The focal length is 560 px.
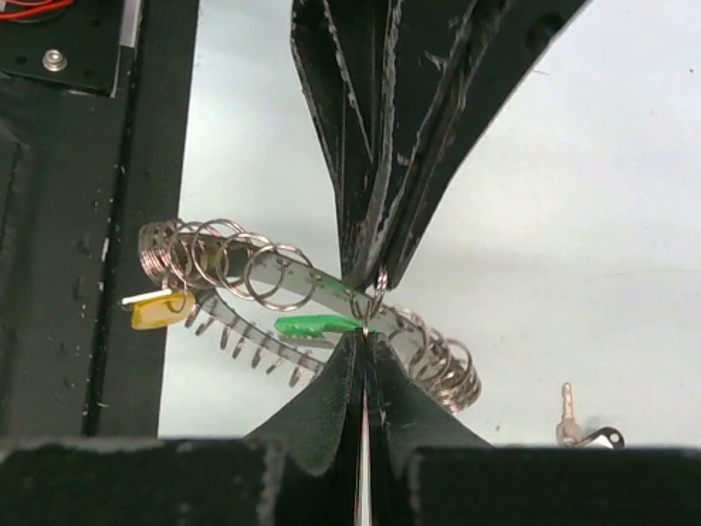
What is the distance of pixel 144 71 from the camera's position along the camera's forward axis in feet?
1.340

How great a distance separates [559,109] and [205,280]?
17.73 inches

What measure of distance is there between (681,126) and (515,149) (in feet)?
0.740

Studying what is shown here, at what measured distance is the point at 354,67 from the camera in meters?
0.147

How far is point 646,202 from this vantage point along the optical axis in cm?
53.5

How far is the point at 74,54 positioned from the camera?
1.267 feet

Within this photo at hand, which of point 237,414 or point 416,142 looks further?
point 237,414

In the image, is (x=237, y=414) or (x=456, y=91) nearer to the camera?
(x=456, y=91)

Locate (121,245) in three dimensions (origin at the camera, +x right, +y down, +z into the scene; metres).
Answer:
(-0.152, -0.011, 0.373)

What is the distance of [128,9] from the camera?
0.411 meters

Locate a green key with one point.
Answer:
[318,322]

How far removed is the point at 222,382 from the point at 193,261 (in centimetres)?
20.5

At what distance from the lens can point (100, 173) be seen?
374 millimetres

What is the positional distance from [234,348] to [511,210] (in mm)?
262

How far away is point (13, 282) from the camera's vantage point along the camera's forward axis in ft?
1.123

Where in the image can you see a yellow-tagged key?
[161,311]

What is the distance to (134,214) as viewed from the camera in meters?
0.381

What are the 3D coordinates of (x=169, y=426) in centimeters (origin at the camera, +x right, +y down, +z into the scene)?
(-11.5, 10.4, 35.2)

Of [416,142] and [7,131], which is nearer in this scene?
[416,142]
